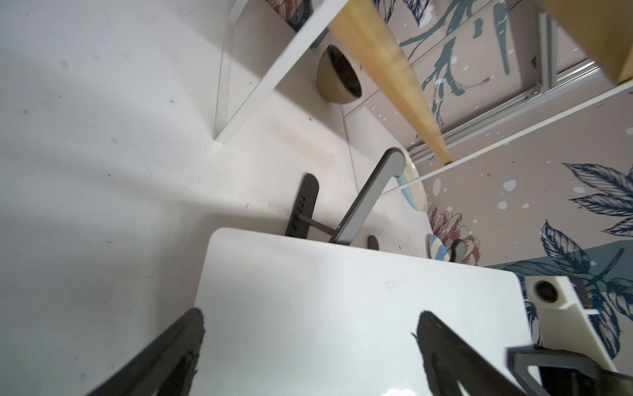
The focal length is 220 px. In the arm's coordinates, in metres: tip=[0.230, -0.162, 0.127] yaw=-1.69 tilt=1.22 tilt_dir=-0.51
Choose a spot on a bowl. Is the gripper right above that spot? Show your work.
Bowl: at (338, 80)
Going straight down, the gripper lands at: (197, 331)
Gap right in the image ~ 0.125 m
Gap up in the image ~ 0.381 m
Image right, in the arm's axes = (cos(yaw), sin(yaw)) = (cos(-1.69), sin(-1.69)) = (-0.119, -0.993)
Image up, in the arm's axes = (-sin(yaw), cos(yaw)) = (0.993, -0.119)
Move = gap right * image right + gap up * image up = 0.125 * (-0.119, -0.993) + 0.381 * (0.993, -0.119) = (0.363, -0.169) m
Target = tip + move = (0.230, -0.162) + (0.363, -0.169) = (0.593, -0.331) m
Distance to move = sqrt(0.363**2 + (-0.169)**2) = 0.400 m
Lined up (within 0.02 m)? 0.400 >= 0.02, so no
